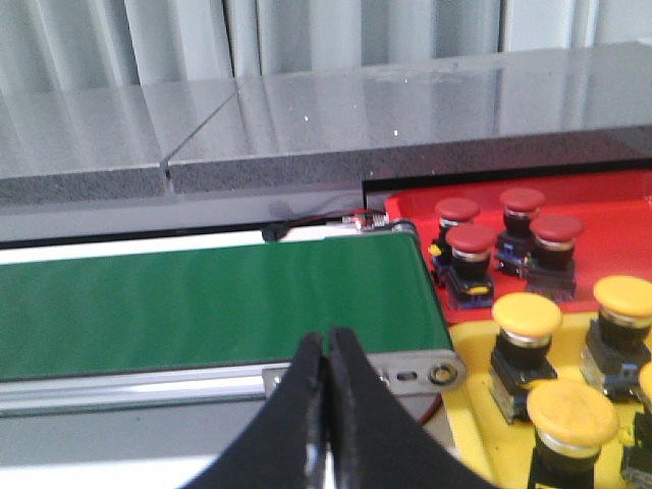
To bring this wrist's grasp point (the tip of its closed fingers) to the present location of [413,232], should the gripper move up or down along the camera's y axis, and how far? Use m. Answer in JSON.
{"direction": "up", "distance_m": 0.033}

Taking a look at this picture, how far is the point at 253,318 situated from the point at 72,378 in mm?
109

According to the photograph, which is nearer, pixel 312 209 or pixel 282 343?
pixel 282 343

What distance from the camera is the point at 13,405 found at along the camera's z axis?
29.8 cm

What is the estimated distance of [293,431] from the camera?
7.4 centimetres

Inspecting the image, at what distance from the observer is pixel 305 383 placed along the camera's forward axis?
8.9 cm

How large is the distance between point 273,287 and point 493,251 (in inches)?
9.80

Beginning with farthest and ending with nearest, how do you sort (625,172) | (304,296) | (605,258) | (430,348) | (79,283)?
1. (625,172)
2. (605,258)
3. (79,283)
4. (304,296)
5. (430,348)

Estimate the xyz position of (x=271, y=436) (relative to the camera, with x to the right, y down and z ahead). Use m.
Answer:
(-0.008, 0.030, 0.073)

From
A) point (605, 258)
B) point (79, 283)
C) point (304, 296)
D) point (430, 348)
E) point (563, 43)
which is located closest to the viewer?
point (430, 348)

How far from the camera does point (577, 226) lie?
37.7cm

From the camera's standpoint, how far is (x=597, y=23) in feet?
3.454

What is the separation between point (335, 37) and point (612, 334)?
3.107ft

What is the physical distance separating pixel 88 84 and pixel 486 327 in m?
1.118

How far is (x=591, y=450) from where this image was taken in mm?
216

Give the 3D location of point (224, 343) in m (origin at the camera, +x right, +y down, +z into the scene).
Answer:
(-0.064, 0.067, 0.304)

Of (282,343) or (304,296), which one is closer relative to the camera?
(282,343)

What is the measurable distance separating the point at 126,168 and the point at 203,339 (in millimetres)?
329

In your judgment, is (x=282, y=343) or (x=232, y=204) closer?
(x=282, y=343)

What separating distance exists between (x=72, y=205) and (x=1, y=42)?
774mm

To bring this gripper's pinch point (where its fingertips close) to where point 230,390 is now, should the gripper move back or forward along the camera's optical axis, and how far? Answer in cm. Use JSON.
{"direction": "forward", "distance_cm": 17.3}

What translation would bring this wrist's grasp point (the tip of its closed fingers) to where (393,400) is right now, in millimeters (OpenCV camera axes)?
(10, -4, -34)

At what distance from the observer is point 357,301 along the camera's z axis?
331 mm

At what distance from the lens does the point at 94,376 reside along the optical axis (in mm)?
293

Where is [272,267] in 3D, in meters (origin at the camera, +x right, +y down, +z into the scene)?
(-0.044, 0.026, 0.383)

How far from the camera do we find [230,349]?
11.74 inches

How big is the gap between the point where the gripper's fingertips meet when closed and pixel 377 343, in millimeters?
176
